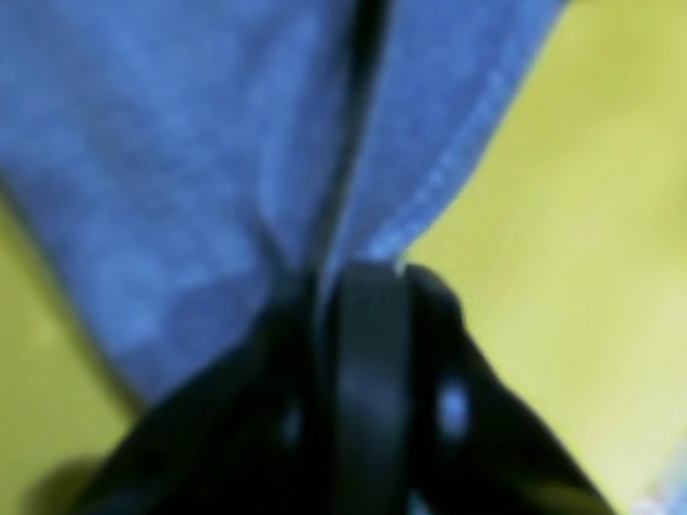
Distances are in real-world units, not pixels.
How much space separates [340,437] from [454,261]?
9.7 centimetres

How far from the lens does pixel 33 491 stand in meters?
0.161

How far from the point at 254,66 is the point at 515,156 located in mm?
58

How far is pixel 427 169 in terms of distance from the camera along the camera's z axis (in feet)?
0.572

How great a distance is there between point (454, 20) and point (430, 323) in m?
0.095

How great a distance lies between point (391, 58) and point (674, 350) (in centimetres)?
9.1

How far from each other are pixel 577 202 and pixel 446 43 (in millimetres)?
46

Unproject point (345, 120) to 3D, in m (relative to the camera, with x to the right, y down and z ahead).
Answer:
(0.000, -0.026, 0.176)

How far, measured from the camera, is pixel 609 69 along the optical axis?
0.203 m

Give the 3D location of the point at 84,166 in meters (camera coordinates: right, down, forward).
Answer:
(-0.047, -0.016, 0.167)

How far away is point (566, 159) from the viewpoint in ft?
0.649

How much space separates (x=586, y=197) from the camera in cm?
19.8

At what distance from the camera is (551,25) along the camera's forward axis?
190 millimetres

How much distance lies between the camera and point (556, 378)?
19.3cm

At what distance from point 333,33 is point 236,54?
0.064 feet

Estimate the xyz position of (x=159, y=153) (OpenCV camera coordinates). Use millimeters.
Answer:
(-34, -19, 170)

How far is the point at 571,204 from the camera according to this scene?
19.7 cm

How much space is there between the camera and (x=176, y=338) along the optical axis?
0.166 m
